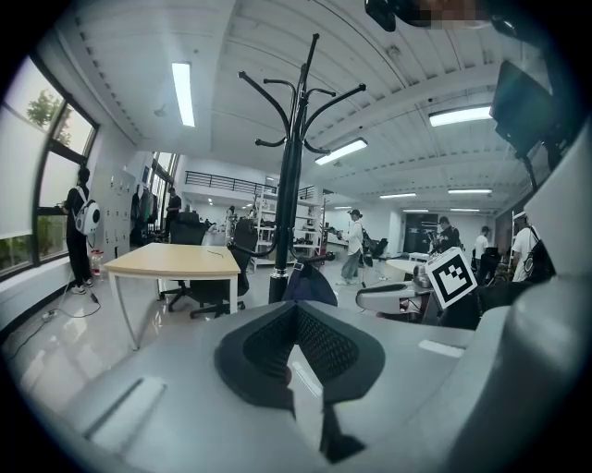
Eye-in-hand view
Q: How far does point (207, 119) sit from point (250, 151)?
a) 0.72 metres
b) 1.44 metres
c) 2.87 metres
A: b)
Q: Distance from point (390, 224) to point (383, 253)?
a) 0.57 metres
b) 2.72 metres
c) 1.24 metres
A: c)
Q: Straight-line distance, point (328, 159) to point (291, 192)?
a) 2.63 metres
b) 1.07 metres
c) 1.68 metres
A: a)
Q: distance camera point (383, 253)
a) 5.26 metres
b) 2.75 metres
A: a)
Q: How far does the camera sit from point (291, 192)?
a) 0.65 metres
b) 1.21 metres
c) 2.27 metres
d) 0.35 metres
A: d)
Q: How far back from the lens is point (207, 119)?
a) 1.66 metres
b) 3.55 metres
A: a)
